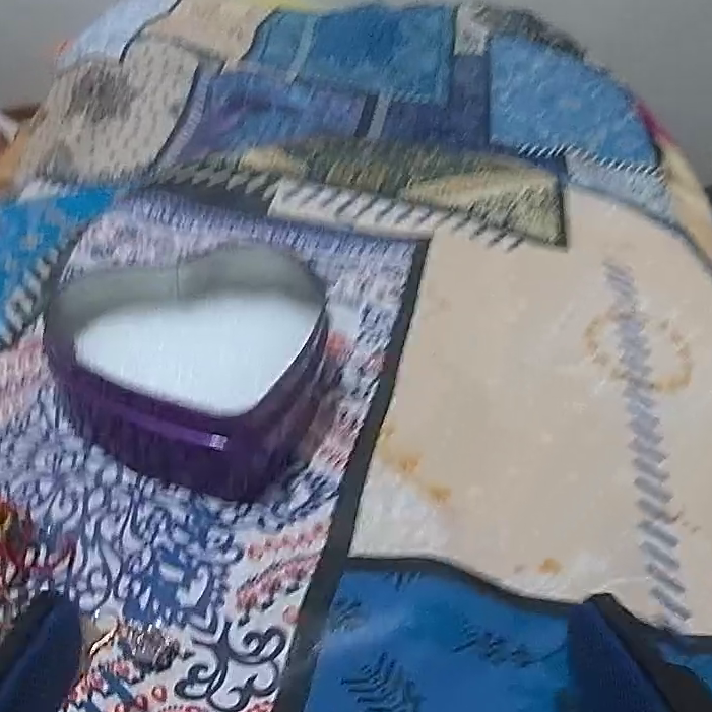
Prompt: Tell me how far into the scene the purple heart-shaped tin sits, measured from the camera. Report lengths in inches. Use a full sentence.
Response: Seen from the camera, the purple heart-shaped tin lies at a depth of 7.0 in.

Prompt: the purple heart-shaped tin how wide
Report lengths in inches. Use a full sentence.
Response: From the image, the width of the purple heart-shaped tin is estimated at 3.5 in.

